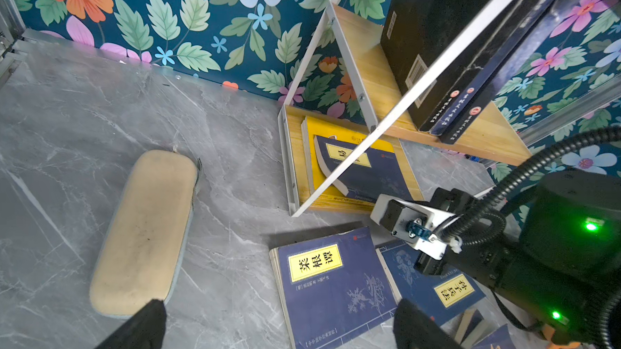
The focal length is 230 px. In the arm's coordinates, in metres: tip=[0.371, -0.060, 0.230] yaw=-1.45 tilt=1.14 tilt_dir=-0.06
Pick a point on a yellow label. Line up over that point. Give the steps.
Yellow label: pixel (309, 263)
Where the gripper would land: (204, 346)
Offset right in the image ≈ 0.123 m
Offset up in the image ≈ 0.091 m
Image right, in the arm's axes = (cos(yaw), sin(yaw)) = (cos(-1.45), sin(-1.45)) = (0.121, -0.993)
Image up, in the arm's axes = (-sin(yaw), cos(yaw)) = (0.993, 0.121)
Move = offset right * image right + offset up * image up = 0.123 * (0.121, -0.993) + 0.091 * (0.993, 0.121) = (0.105, -0.111) m
Goal = tip + move = (0.371, -0.060) + (0.105, -0.111) = (0.476, -0.171) m
Length of the move = sqrt(0.105^2 + (-0.111)^2) = 0.153 m
Lined up already (within 0.02 m)? 0.153 >= 0.02, so no
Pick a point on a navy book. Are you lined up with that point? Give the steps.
Navy book: pixel (337, 299)
Where the gripper would land: (204, 346)
Offset right in the image ≈ 0.171 m
Offset up in the image ≈ 0.053 m
Image right, in the arm's axes = (cos(yaw), sin(yaw)) = (cos(-1.45), sin(-1.45)) = (0.121, -0.993)
Image up, in the arm's axes = (-sin(yaw), cos(yaw)) = (0.993, 0.121)
Move = offset right * image right + offset up * image up = 0.171 * (0.121, -0.993) + 0.053 * (0.993, 0.121) = (0.073, -0.163) m
Goal = tip + move = (0.371, -0.060) + (0.073, -0.163) = (0.444, -0.223) m
Length of the move = sqrt(0.073^2 + (-0.163)^2) = 0.179 m
Lined up (within 0.02 m)? 0.179 >= 0.02, so no
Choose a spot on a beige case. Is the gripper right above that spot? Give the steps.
Beige case: pixel (138, 266)
Where the gripper would land: (204, 346)
Offset right in the image ≈ -0.080 m
Offset up in the image ≈ 0.057 m
Image right, in the arm's axes = (cos(yaw), sin(yaw)) = (cos(-1.45), sin(-1.45)) = (0.121, -0.993)
Image up, in the arm's axes = (-sin(yaw), cos(yaw)) = (0.993, 0.121)
Move = offset right * image right + offset up * image up = -0.080 * (0.121, -0.993) + 0.057 * (0.993, 0.121) = (0.047, 0.086) m
Goal = tip + move = (0.371, -0.060) + (0.047, 0.086) = (0.418, 0.026) m
Length of the move = sqrt(0.047^2 + 0.086^2) = 0.098 m
Lined up (within 0.02 m)? 0.098 >= 0.02, so no
